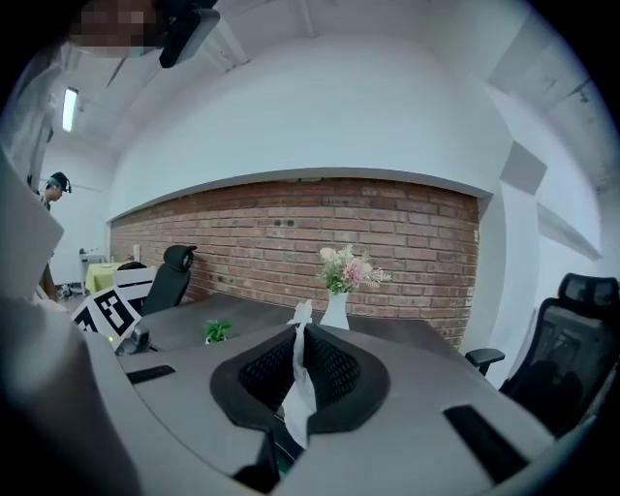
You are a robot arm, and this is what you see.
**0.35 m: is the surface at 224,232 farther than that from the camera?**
Yes.

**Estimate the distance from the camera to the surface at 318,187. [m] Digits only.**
0.719

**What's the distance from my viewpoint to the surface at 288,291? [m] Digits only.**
0.751

